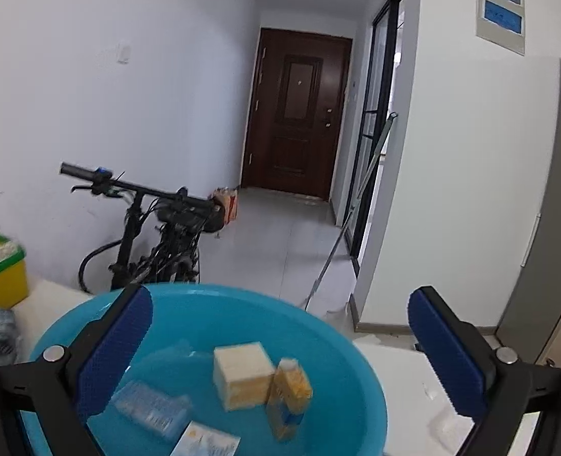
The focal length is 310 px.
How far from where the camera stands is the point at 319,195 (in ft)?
13.695

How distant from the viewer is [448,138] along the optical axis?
1269 millimetres

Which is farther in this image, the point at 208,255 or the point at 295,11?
the point at 295,11

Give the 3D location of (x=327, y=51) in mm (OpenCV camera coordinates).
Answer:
(613, -2229, 3499)

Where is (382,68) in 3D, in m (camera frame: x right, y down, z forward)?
(0.827, -1.262, 2.180)

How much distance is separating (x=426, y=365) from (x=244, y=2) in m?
3.247

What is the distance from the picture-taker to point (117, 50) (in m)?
1.005

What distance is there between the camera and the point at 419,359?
447mm

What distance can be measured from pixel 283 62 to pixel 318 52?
1.535 feet

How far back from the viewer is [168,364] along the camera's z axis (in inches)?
14.51

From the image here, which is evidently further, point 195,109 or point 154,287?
point 195,109

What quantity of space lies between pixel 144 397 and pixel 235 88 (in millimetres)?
3159

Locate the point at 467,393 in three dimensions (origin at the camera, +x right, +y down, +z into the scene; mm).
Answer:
(50, 46, 65)

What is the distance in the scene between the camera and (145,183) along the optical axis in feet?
5.154

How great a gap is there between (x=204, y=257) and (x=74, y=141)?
4.788ft

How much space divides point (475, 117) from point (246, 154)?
3.226m

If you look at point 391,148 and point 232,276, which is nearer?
point 391,148

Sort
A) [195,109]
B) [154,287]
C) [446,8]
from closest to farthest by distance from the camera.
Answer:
[154,287], [446,8], [195,109]

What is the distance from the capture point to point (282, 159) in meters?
4.061

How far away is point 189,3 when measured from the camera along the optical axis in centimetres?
145.9

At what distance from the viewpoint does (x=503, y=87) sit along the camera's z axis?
3.719 feet

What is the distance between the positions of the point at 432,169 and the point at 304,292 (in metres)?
1.122

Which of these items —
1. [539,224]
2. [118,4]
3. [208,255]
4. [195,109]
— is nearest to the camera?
[118,4]
